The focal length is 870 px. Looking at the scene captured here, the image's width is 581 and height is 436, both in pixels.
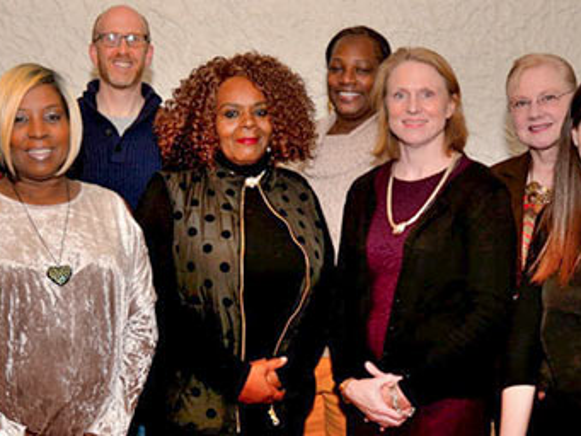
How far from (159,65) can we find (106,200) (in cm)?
254

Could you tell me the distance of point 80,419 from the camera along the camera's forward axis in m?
2.34

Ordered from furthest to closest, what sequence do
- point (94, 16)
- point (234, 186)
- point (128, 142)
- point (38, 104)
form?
point (94, 16) > point (128, 142) > point (234, 186) > point (38, 104)

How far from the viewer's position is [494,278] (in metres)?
2.47

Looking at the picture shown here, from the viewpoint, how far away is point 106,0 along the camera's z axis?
481 centimetres

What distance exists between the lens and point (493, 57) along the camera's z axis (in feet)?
16.4

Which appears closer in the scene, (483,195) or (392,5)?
(483,195)

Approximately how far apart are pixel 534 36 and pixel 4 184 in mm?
3507

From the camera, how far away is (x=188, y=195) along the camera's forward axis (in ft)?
8.92

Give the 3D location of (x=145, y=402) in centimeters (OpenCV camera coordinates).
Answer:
(-45, 58, 272)

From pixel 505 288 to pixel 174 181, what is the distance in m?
1.04

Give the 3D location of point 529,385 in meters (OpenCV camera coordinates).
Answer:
(0.63, 0.45, 2.37)

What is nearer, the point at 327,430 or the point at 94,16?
the point at 327,430

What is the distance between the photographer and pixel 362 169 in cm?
328

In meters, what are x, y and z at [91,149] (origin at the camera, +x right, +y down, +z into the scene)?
(-0.75, -0.26, 3.25)

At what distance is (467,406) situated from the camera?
251 cm

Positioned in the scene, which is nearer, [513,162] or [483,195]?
[483,195]

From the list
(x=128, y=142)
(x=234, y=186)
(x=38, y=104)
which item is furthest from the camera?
(x=128, y=142)

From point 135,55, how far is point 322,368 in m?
1.42

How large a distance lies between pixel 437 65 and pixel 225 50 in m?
2.41

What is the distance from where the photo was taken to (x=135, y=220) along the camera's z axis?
2.55 meters

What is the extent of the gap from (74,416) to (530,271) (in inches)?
51.1

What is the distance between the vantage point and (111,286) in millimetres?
2353
